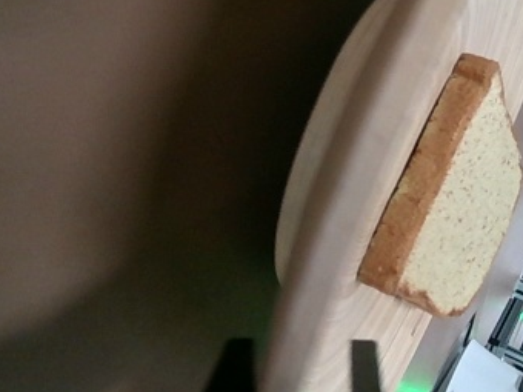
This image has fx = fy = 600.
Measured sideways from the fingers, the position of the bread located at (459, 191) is 4.0 cm right.
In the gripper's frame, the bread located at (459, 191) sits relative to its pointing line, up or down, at 5.3 cm up.
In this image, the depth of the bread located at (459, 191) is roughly 15.1 cm.
